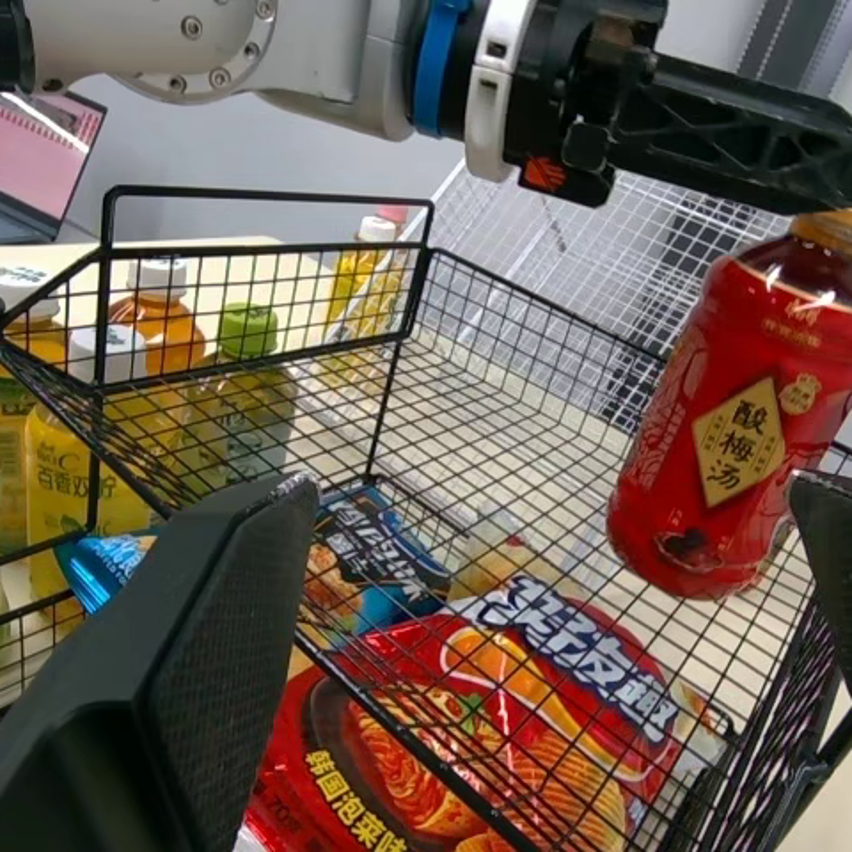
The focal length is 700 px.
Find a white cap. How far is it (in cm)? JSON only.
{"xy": [123, 341], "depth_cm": 29.7}
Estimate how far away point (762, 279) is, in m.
0.19
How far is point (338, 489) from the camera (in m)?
0.42
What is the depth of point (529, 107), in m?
0.20
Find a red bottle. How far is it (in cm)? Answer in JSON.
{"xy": [787, 336], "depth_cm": 18.9}
